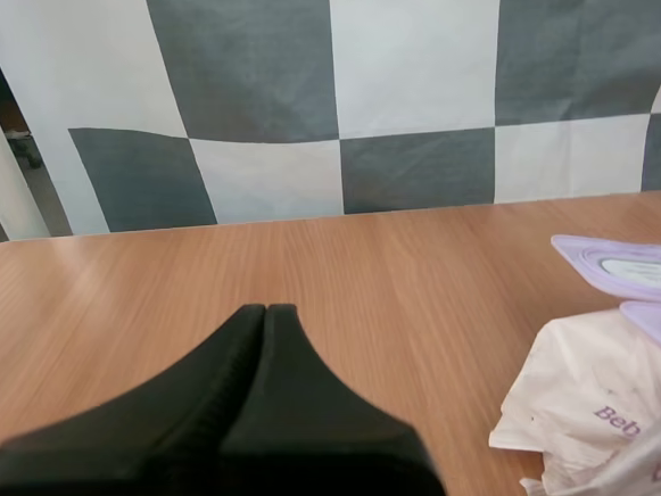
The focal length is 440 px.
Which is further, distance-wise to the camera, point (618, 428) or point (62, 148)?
point (62, 148)

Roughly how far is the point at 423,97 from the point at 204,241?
25.4cm

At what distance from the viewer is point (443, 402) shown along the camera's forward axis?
10.22 inches

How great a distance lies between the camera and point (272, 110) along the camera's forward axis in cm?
41.5

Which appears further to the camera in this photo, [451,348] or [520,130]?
[520,130]

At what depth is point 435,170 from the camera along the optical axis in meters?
0.443

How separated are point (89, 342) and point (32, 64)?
0.272 m

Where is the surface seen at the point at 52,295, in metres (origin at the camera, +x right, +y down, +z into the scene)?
(-0.239, 0.041, 0.377)

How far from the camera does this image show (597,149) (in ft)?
1.457

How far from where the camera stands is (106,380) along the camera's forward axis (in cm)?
29.0

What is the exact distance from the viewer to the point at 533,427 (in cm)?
21.3

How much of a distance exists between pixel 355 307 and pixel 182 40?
281mm

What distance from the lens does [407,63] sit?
0.409 m

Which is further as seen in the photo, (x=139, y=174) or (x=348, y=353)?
(x=139, y=174)

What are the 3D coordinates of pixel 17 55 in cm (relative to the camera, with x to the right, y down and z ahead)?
(-28.8, -17.8, 39.8)

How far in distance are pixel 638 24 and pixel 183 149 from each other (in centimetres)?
44.1

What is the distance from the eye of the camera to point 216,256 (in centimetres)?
40.9

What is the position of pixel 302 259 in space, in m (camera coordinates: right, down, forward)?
(-0.025, 0.011, 0.393)

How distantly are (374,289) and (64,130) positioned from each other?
343mm

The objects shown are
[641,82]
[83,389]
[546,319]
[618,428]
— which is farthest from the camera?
[641,82]

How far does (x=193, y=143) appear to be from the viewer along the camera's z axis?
1.420ft

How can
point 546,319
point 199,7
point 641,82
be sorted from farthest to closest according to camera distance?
point 641,82, point 199,7, point 546,319

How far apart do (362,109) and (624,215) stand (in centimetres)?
27.0
